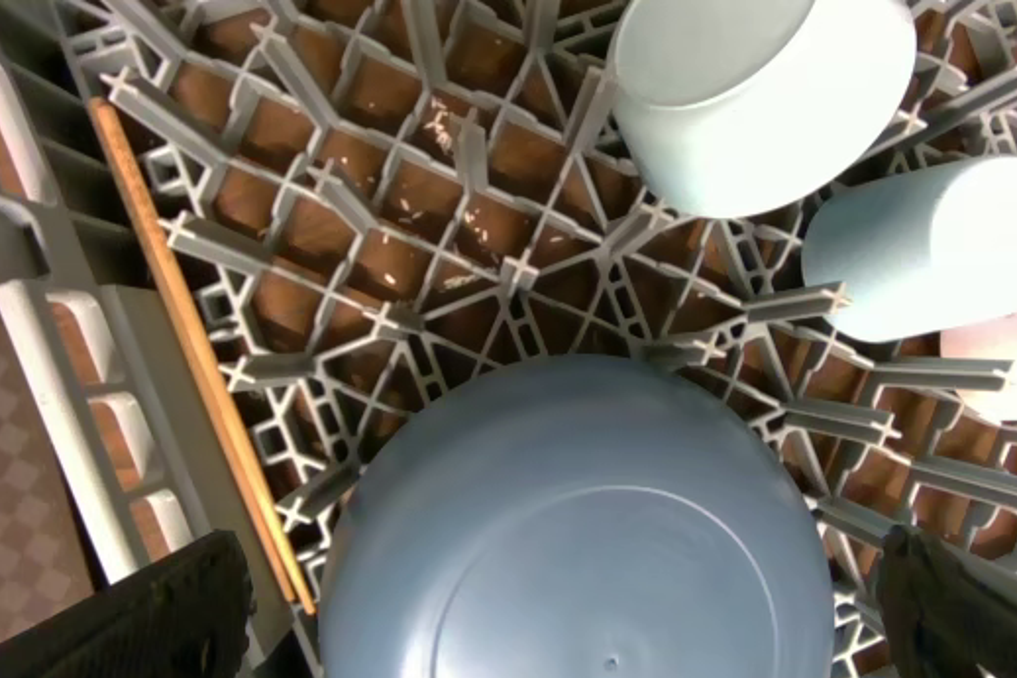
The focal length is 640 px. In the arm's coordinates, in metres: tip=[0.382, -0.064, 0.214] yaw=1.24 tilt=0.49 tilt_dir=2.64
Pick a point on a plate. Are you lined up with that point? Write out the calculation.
Plate: pixel (576, 551)
Spot straight below the gripper: (519, 477)
Offset right in the image ≈ 0.019 m
Offset up in the image ≈ -0.023 m
Image right, in the arm's axes = (cos(yaw), sin(yaw)) = (cos(1.24), sin(1.24)) = (0.325, 0.946)
Image up, in the arm's axes = (-sin(yaw), cos(yaw)) = (-0.946, 0.325)
Move = offset right × image right + offset up × image up = 0.019 × (0.325, 0.946) + (-0.023) × (-0.946, 0.325) = (0.028, 0.010) m
Target = tip + move = (0.382, -0.064) + (0.028, 0.010) = (0.410, -0.054) m
Distance to move = √(0.028² + 0.010²) = 0.030 m
Lined up (within 0.02 m)? 0.030 ≥ 0.02, so no
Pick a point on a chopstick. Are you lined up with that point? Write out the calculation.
Chopstick: pixel (193, 354)
Spot straight below the gripper: (519, 477)
Offset right in the image ≈ -0.142 m
Offset up in the image ≈ 0.042 m
Image right, in the arm's axes = (cos(yaw), sin(yaw)) = (cos(1.24), sin(1.24)) = (0.325, 0.946)
Image up, in the arm's axes = (-sin(yaw), cos(yaw)) = (-0.946, 0.325)
Move = offset right × image right + offset up × image up = -0.142 × (0.325, 0.946) + 0.042 × (-0.946, 0.325) = (-0.086, -0.121) m
Target = tip + move = (0.382, -0.064) + (-0.086, -0.121) = (0.296, -0.185) m
Distance to move = √((-0.086)² + (-0.121)²) = 0.148 m
Lined up (within 0.02 m)? 0.148 ≥ 0.02, so no
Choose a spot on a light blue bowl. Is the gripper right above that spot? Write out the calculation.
Light blue bowl: pixel (762, 99)
Spot straight below the gripper: (519, 477)
Offset right in the image ≈ 0.081 m
Offset up in the image ≈ 0.129 m
Image right, in the arm's axes = (cos(yaw), sin(yaw)) = (cos(1.24), sin(1.24)) = (0.325, 0.946)
Image up, in the arm's axes = (-sin(yaw), cos(yaw)) = (-0.946, 0.325)
Move = offset right × image right + offset up × image up = 0.081 × (0.325, 0.946) + 0.129 × (-0.946, 0.325) = (-0.096, 0.119) m
Target = tip + move = (0.382, -0.064) + (-0.096, 0.119) = (0.286, 0.055) m
Distance to move = √((-0.096)² + 0.119²) = 0.153 m
Lined up (within 0.02 m)? 0.153 ≥ 0.02, so no
